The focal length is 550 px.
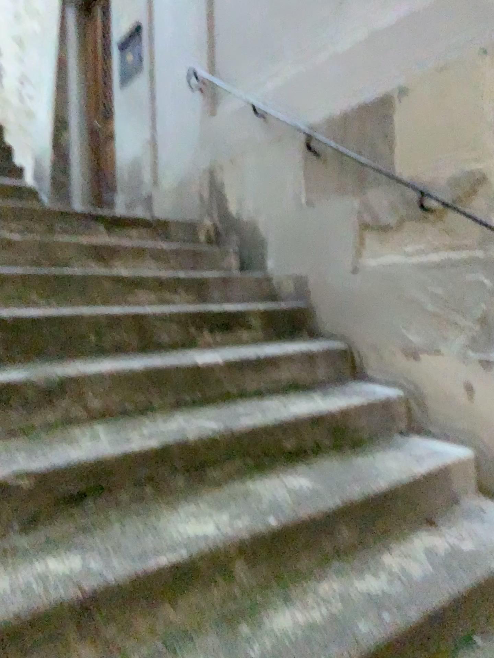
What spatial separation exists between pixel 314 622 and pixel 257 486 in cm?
45

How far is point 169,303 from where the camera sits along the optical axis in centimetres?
245

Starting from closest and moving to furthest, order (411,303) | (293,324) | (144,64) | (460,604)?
(460,604) → (411,303) → (293,324) → (144,64)

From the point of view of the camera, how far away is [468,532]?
1.62 m

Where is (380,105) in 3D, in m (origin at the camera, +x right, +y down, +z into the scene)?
(0.54, -0.87, 2.21)

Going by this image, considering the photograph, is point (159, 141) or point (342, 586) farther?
point (159, 141)

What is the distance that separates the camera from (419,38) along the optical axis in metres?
2.07

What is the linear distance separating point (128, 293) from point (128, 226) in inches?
30.2

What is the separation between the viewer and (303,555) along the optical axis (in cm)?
141

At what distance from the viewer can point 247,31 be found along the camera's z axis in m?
3.13

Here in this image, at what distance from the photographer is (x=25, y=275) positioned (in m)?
2.22

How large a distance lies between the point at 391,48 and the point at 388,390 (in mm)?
1362

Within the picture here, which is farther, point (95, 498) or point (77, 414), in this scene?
point (77, 414)

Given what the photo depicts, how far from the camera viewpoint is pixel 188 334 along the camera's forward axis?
7.54 feet

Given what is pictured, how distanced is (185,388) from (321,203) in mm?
1145

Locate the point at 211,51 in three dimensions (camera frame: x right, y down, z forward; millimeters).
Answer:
(-221, -1709, 3473)

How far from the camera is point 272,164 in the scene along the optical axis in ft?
9.30

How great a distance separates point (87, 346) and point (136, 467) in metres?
0.59

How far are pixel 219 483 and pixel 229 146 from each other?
2.17m

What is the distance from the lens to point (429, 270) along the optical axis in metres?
2.06

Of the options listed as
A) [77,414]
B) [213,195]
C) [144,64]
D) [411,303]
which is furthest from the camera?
[144,64]

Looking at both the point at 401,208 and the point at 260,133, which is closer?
the point at 401,208

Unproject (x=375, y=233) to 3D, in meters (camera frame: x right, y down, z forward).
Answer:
(0.54, -0.36, 2.27)
